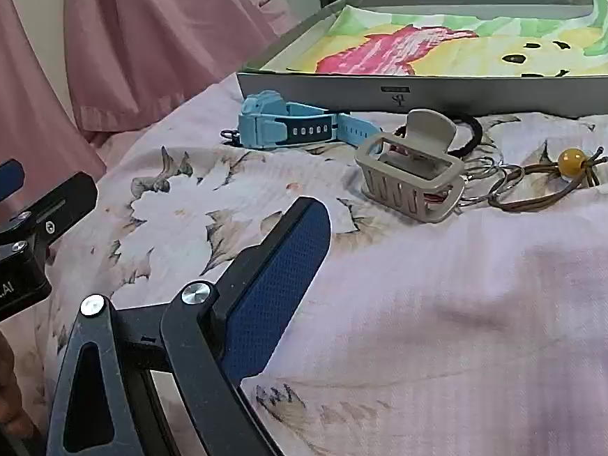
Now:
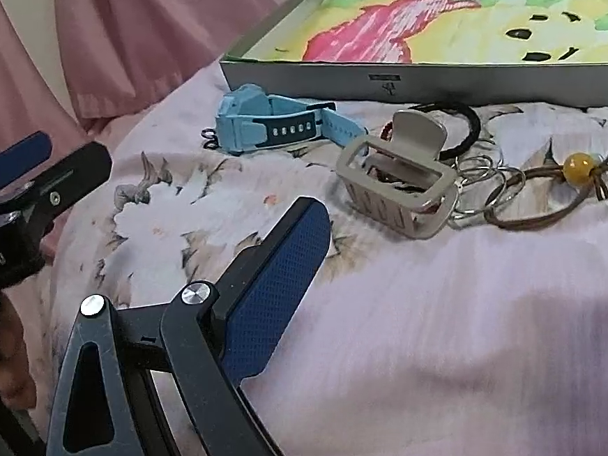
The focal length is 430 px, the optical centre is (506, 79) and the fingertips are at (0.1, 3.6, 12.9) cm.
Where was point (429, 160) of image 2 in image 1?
[439, 152]
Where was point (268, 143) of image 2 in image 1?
[288, 142]
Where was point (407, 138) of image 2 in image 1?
[420, 133]
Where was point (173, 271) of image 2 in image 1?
[198, 244]
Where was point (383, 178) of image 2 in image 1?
[397, 168]
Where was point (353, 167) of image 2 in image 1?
[371, 158]
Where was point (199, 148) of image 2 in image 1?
[219, 145]
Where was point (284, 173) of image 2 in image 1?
[304, 165]
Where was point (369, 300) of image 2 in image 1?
[389, 263]
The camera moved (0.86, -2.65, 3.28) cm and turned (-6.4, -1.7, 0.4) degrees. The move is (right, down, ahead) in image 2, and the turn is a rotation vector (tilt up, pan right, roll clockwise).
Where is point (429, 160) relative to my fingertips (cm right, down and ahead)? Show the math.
In image 1: (439, 152)
Lens distortion: small
Without the rotation = (439, 152) rotated by (6.4, 1.7, -0.4) degrees = (453, 104)
Parallax in y = 104 − 160 = -56 px
Pixels from centre = 104 − 79 = 25 px
Depth = (focal length × move down − pixels from centre × move ahead) ÷ parallax = (430 × (-2.65) − 25 × 3.28) ÷ (-56) = (-1139.5 − 82) ÷ (-56) = -1221.5 ÷ (-56) = 21.8 cm
Right of the camera = (x − centre x) × depth ÷ focal length = (429 − 506) × 21.8 ÷ 430 = -3.9 cm
Down from the camera = (y − centre y) × depth ÷ focal length = (160 − 79) × 21.8 ÷ 430 = 4.1 cm
Offset = (right, down, depth) − fingertips = (-3.9, 4.1, 21.8) − (0.1, 3.6, 12.9) = (-4.0, 0.5, 8.9) cm
Would closing now pinch that exact spot? no
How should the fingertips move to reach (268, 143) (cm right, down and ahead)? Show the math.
In image 1: (288, 142)
Lens distortion: significant, but it mostly cancels in the depth
Without the rotation = (288, 142) rotated by (6.4, 1.7, -0.4) degrees = (306, 94)
Parallax in y = 94 − 143 = -49 px
Pixels from centre = 94 − 79 = 15 px
Depth = (focal length × move down − pixels from centre × move ahead) ÷ parallax = (430 × (-2.65) − 15 × 3.28) ÷ (-49) = (-1139.5 − 49.2) ÷ (-49) = -1188.7 ÷ (-49) = 24.3 cm
Right of the camera ≈ -15.2 cm
Down from the camera ≈ 4.2 cm
Offset = (right, down, depth) − fingertips = (-15.2, 4.2, 24.3) − (0.1, 3.6, 12.9) = (-15.3, 0.6, 11.4) cm
Would closing now pinch that exact spot? no
